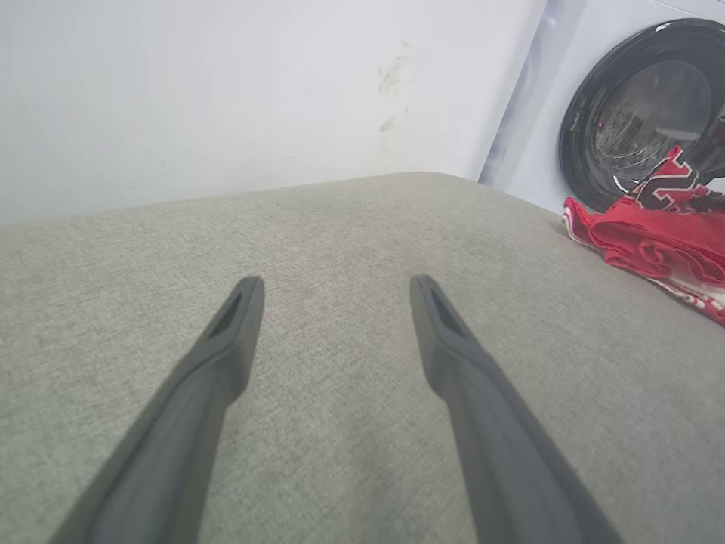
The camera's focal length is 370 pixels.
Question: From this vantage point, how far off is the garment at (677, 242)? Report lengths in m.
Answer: 0.348 meters

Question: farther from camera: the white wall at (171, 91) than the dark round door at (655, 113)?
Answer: no

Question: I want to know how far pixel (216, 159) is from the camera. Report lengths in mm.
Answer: 517 millimeters

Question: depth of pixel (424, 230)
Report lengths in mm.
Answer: 339 millimeters

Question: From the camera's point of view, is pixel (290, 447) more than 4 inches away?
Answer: yes

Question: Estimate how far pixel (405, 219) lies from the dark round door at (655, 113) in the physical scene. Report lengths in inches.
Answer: 38.1 inches

